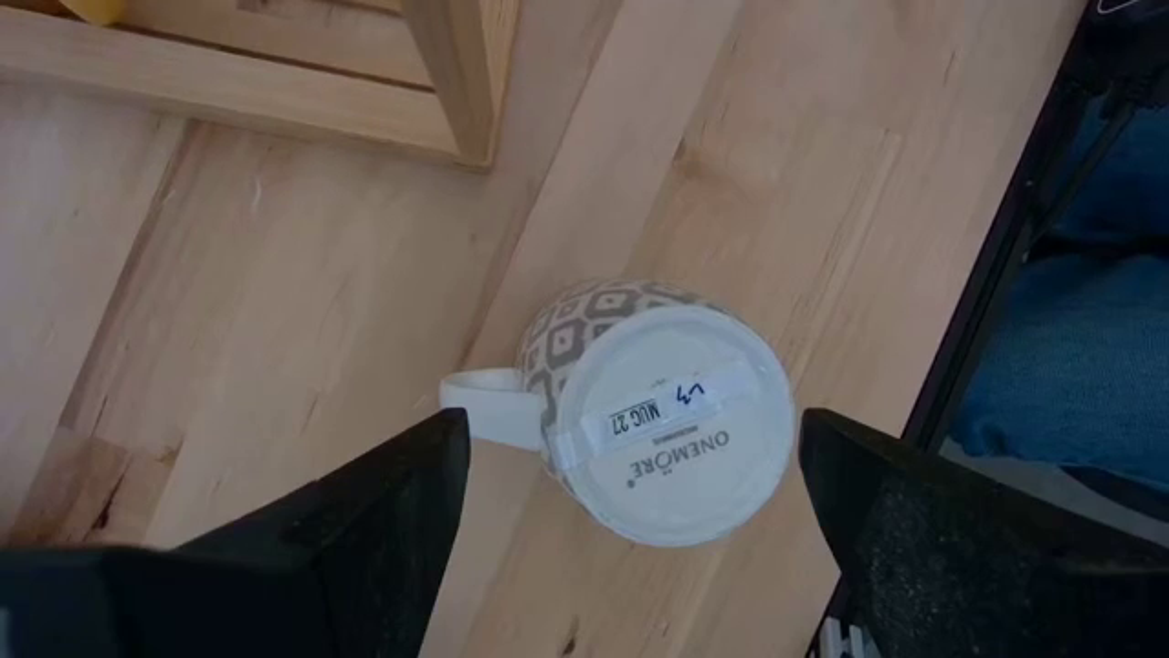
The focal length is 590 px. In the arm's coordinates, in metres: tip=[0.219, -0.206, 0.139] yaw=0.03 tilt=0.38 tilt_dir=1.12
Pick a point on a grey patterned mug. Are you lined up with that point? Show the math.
Grey patterned mug: pixel (658, 413)
Where the gripper would land: (598, 407)
Offset right in the image ≈ 0.016 m
Offset up in the image ≈ -0.002 m
Image right, in the arm's axes = (cos(yaw), sin(yaw)) = (cos(0.03), sin(0.03)) = (1.000, 0.030)
Image up, in the arm's axes = (-sin(yaw), cos(yaw)) = (-0.030, 1.000)
Move = offset right * image right + offset up * image up = 0.016 * (1.000, 0.030) + (-0.002) * (-0.030, 1.000) = (0.016, -0.002) m
Goal = tip + move = (0.219, -0.206) + (0.016, -0.002) = (0.235, -0.208) m
Length of the move = sqrt(0.016^2 + (-0.002)^2) = 0.016 m
Lined up (within 0.02 m)? 0.016 < 0.02, so yes
